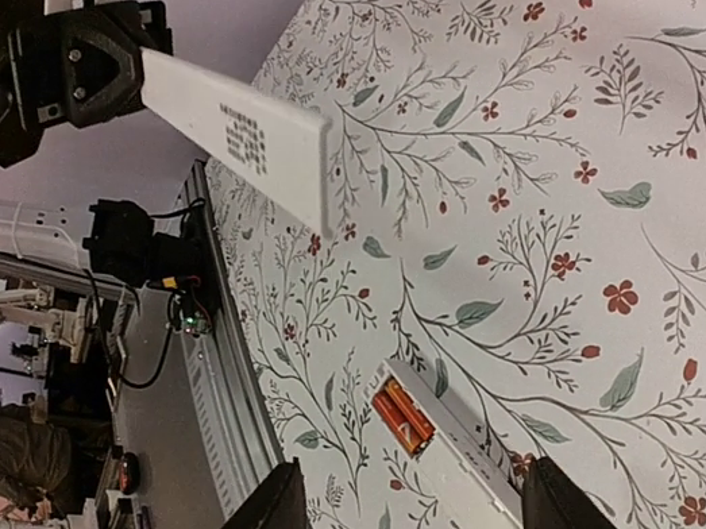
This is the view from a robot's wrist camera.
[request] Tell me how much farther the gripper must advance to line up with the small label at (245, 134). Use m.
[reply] 0.054
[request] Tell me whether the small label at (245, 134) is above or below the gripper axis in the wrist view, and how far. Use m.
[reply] up by 0.066
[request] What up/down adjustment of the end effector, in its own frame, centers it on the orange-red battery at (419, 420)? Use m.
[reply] down by 0.096
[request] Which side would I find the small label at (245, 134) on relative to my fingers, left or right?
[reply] left
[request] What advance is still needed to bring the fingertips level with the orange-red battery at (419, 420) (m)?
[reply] 0.112
